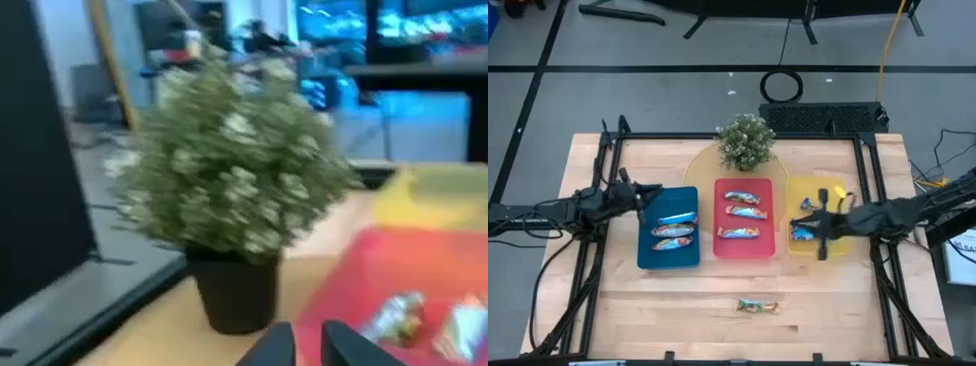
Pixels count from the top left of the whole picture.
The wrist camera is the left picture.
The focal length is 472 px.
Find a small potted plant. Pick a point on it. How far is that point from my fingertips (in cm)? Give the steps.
Where the fingertips would meet: pixel (302, 335), depth ≈ 11.0 cm
Small potted plant: pixel (225, 176), depth ≈ 32.4 cm
Ahead = object depth - fingertip depth = 32.4 - 11.0 = 21.4 cm
Right of the fingertips ≈ -3.3 cm
Down from the fingertips ≈ -7.2 cm
Total distance = sqrt(ahead^2 + right^2 + down^2) = sqrt(21.4^2 + (-3.3)^2 + (-7.2)^2) = 22.8 cm
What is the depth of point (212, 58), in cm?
36.0
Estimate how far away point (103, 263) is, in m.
2.849
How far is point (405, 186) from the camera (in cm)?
59.2
